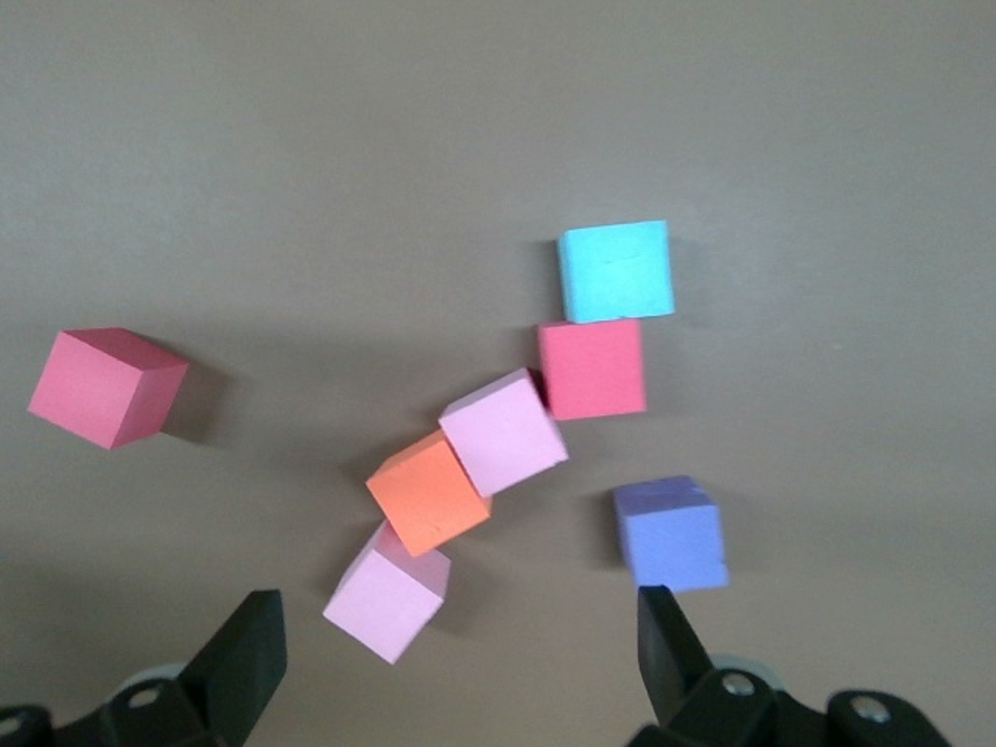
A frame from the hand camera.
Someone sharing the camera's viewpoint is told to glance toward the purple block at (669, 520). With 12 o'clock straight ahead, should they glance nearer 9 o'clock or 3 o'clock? 3 o'clock
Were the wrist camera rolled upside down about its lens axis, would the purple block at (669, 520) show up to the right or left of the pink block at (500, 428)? left
